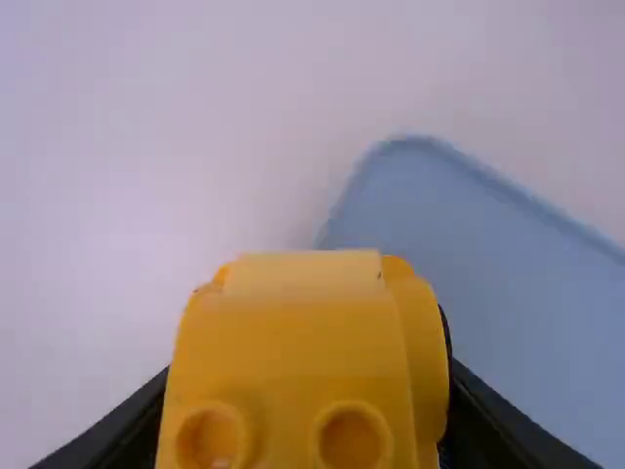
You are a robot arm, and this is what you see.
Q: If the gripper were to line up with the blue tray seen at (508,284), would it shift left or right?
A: right
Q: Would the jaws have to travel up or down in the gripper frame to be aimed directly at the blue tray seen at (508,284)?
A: down
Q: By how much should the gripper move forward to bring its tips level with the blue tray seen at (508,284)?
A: 10.4cm
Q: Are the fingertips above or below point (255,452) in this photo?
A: above
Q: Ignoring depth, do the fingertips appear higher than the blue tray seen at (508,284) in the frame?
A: no
